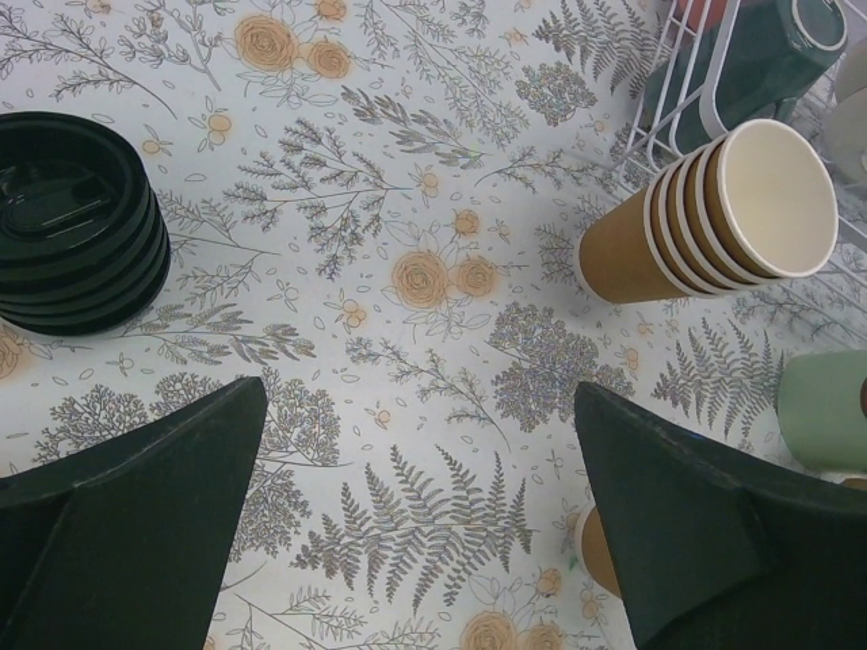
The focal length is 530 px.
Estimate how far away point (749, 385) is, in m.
0.448
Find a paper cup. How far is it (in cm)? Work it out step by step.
Location: (768, 190)
Opposite edges: (744, 123), (796, 277)
Size in pixels = sqrt((796 - 744)**2 + (277 - 123)**2) = 163 px
Real size ~ 8.5 cm
Depth = focal length * real size / size in pixels = 530 * 8.5 / 163 = 27.6 cm
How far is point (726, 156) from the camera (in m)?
0.267
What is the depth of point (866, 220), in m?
0.541
